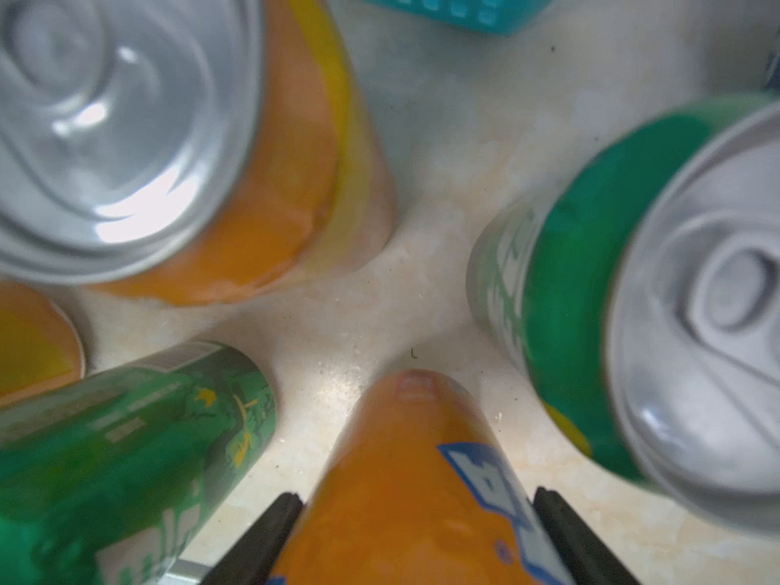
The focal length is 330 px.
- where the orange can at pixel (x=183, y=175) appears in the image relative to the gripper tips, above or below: Above.
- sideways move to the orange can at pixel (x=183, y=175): Left 1.2 in.
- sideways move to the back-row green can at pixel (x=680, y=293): Right 1.3 in.
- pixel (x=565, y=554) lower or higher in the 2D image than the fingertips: Lower.
